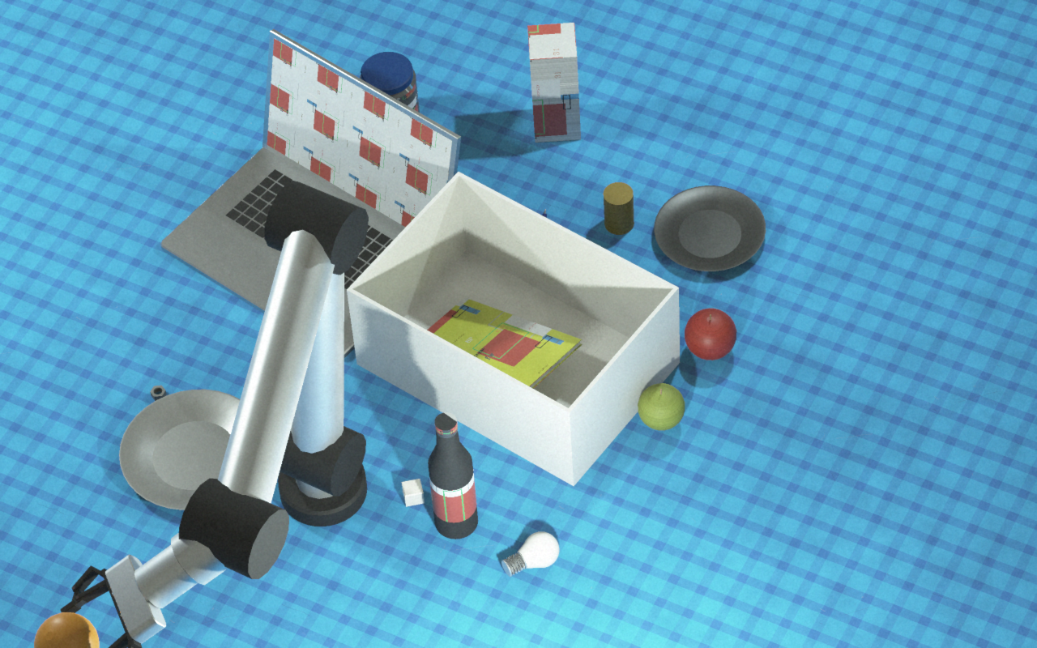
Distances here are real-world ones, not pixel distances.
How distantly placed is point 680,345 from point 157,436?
29.64 inches

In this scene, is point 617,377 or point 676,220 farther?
point 676,220

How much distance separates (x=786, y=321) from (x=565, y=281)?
32.1 cm

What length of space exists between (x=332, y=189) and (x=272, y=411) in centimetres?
91.7

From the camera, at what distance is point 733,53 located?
16.912 ft

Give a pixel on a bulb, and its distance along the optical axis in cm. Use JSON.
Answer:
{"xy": [533, 554], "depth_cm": 455.3}

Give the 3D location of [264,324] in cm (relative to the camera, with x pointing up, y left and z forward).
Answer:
(-0.1, 31.8, 422.2)

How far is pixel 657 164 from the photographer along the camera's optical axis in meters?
5.024

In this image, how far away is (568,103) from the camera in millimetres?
4995

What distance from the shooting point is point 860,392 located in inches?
186.83

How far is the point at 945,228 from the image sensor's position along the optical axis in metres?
4.922

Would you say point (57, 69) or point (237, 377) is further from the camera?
point (57, 69)

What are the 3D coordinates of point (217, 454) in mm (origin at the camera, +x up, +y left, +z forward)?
(-182, 421, 4726)

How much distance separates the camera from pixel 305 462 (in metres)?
4.564

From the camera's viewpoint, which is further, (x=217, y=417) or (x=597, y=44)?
(x=597, y=44)

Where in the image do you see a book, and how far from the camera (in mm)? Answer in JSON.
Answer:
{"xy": [505, 340], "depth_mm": 4769}

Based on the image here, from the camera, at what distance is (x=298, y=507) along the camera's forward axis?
4.626 metres

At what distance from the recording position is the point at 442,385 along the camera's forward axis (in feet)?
15.427

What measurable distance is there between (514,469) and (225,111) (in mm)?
813
